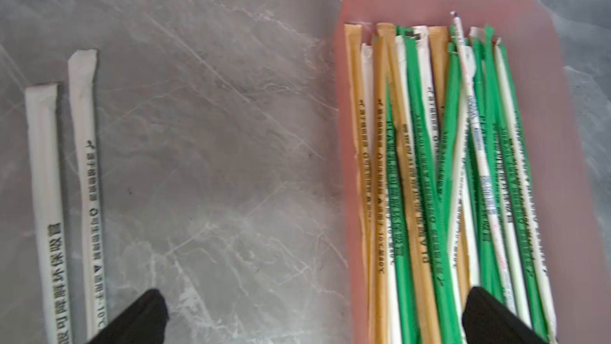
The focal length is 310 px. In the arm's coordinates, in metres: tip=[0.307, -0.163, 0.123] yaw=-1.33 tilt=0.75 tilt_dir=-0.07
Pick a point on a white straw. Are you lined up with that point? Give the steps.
White straw: pixel (40, 96)
Where the gripper would land if it went straight down: (271, 256)
Offset right in the image: about -0.138 m
Offset up in the image: about 0.087 m
Image right, in the arm's axes = (cos(yaw), sin(yaw)) = (cos(-1.33), sin(-1.33)) = (0.238, -0.971)
Image up, in the arm's axes = (-sin(yaw), cos(yaw)) = (0.971, 0.238)
Move = offset right * image right + offset up * image up = -0.138 * (0.238, -0.971) + 0.087 * (0.971, 0.238) = (0.052, 0.155) m
New position = tip + move = (0.307, -0.163) + (0.052, 0.155) = (0.359, -0.008) m
Length of the move = sqrt(0.052^2 + 0.155^2) = 0.163 m
Lined up (within 0.02 m)? 0.163 >= 0.02, so no
